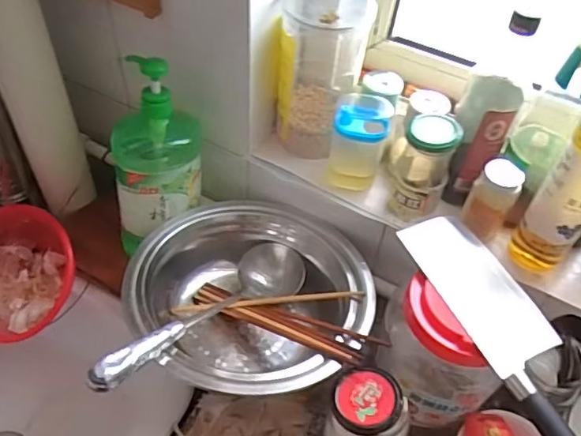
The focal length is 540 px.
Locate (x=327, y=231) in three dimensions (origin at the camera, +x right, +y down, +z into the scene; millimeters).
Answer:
(47, 16, 678)

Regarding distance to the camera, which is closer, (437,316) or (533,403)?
(533,403)

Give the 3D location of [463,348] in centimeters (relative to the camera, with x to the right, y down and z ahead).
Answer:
(16.4, 12.4, 51.4)

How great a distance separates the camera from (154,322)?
0.589 meters

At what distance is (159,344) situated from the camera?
52.6 centimetres

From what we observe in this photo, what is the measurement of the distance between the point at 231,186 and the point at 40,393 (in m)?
0.409

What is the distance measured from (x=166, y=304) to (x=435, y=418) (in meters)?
0.331

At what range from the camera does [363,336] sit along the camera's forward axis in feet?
1.922

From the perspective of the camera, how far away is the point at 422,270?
552 mm

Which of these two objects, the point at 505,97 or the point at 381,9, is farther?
the point at 381,9

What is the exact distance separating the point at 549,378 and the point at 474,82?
1.053ft

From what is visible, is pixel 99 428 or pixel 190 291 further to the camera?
pixel 99 428

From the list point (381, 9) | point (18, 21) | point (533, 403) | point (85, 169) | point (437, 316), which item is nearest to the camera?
point (533, 403)

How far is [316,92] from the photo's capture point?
713 millimetres

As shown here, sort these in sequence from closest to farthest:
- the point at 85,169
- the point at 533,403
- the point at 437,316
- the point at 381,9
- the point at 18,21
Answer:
1. the point at 533,403
2. the point at 437,316
3. the point at 18,21
4. the point at 381,9
5. the point at 85,169

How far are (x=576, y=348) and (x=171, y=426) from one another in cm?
44.2

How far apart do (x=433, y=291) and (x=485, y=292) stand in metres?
0.052

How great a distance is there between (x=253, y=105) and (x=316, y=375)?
12.55 inches

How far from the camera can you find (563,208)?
537mm

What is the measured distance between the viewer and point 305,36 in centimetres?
68.9

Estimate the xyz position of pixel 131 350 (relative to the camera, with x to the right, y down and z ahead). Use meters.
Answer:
(-0.147, 0.122, 0.502)

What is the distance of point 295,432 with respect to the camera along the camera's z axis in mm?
621

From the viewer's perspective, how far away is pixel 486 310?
530mm
